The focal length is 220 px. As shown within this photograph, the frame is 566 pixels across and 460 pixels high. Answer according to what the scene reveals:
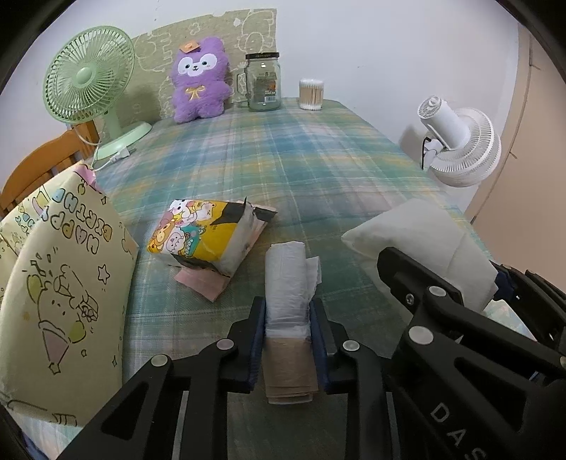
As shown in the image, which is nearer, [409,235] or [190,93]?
[409,235]

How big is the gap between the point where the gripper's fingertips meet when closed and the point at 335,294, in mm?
35

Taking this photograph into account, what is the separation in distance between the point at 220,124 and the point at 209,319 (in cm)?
37.9

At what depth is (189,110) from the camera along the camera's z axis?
378mm

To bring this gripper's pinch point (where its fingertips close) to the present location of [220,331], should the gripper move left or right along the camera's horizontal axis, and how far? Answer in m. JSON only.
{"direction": "left", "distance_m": 0.041}

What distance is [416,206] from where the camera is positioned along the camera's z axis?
0.117 m

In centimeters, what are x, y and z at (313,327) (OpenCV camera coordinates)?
(1.3, 3.6, 9.5)

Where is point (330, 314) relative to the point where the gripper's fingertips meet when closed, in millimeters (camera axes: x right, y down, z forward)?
(29, 8, 2)

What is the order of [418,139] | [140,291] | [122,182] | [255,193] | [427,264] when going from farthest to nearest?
[418,139], [122,182], [255,193], [140,291], [427,264]

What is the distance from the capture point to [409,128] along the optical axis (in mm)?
589

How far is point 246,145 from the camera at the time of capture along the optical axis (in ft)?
0.938

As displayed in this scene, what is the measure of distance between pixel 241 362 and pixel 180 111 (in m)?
0.511

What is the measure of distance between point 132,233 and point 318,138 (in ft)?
0.933

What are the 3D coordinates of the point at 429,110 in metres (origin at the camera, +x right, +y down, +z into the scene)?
(0.389, -0.369, 0.402)

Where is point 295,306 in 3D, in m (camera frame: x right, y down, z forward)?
(0.005, 0.030, 0.107)

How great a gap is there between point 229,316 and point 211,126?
0.375 m

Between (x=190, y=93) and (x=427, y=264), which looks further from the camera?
(x=190, y=93)

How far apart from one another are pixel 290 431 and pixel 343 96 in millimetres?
693

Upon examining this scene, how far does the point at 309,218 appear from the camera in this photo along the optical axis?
0.612 feet

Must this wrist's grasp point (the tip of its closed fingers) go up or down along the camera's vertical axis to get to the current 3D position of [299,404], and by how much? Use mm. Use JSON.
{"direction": "down", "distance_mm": 52}

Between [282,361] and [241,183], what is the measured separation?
18.6cm

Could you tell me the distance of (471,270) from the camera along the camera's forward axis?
0.254 ft

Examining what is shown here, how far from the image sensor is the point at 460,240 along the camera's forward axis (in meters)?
0.088

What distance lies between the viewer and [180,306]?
13.5cm

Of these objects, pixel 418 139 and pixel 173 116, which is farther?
pixel 418 139

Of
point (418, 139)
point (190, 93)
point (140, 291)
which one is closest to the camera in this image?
point (140, 291)

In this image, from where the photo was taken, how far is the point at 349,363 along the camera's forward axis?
0.217 feet
